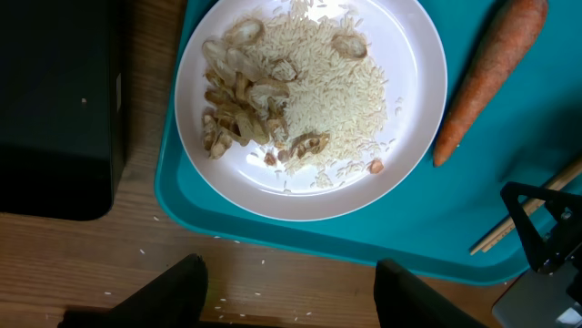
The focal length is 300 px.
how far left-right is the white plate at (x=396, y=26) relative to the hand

right by 2.7 inches

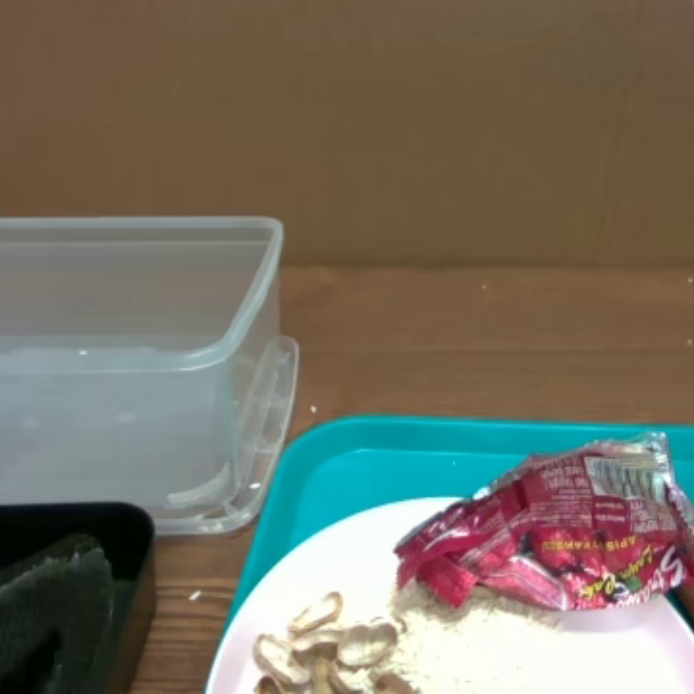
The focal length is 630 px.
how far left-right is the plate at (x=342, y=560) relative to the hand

left by 1.2 inches

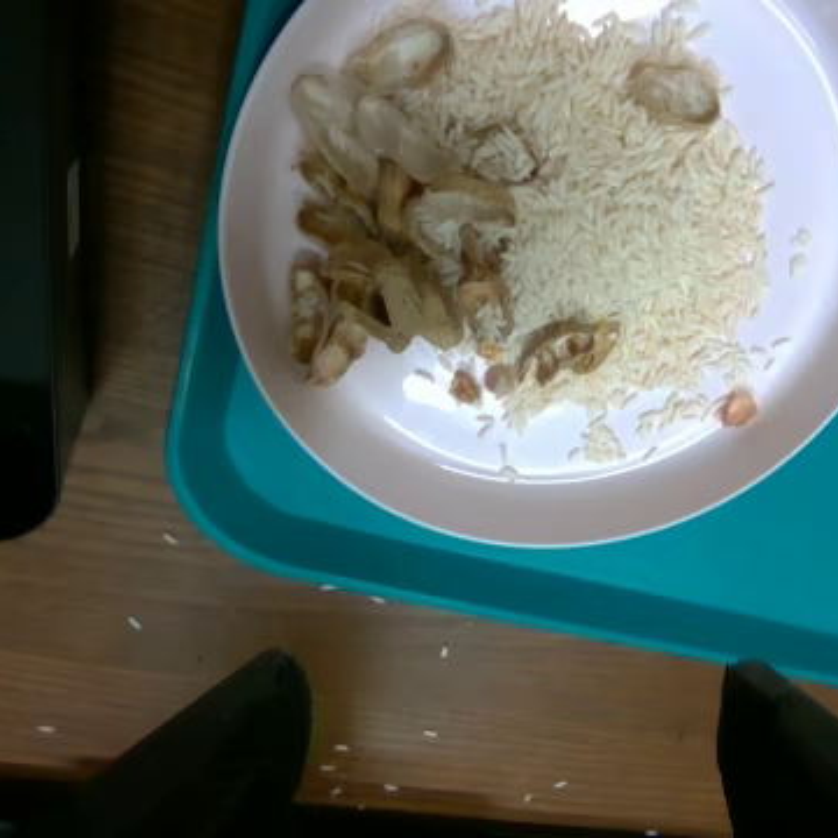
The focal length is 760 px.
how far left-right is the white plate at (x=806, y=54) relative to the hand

right by 2.9 inches

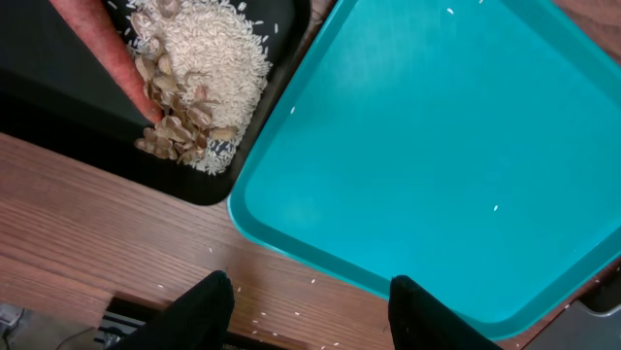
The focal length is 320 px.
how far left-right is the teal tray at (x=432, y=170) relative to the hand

right by 4.6 inches

